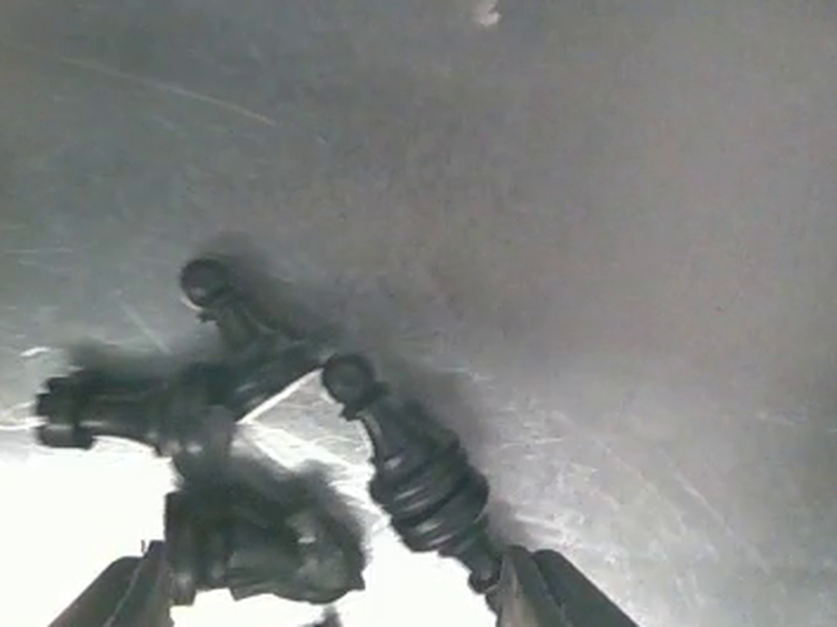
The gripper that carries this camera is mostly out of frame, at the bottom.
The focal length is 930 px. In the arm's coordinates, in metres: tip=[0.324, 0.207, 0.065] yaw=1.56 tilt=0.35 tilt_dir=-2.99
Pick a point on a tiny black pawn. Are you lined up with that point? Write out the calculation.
Tiny black pawn: at (267, 359)
Where the gripper would land: (352, 459)
Offset right in the picture ≈ -0.011 m
Offset up in the picture ≈ 0.019 m
Picture right, in the arm's axes = (cos(yaw), sin(yaw)) = (cos(1.56), sin(1.56)) = (0.011, 1.000)
Picture up, in the arm's axes = (-sin(yaw), cos(yaw)) = (-1.000, 0.011)
Move = offset right × picture right + offset up × picture up = -0.011 × (0.011, 1.000) + 0.019 × (-1.000, 0.011) = (-0.019, -0.011) m
Target = tip + move = (0.324, 0.207) + (-0.019, -0.011) = (0.305, 0.196) m
Length of the move = √((-0.019)² + (-0.011)²) = 0.022 m
Lined up (within 0.02 m)? 0.022 ≥ 0.02, so no
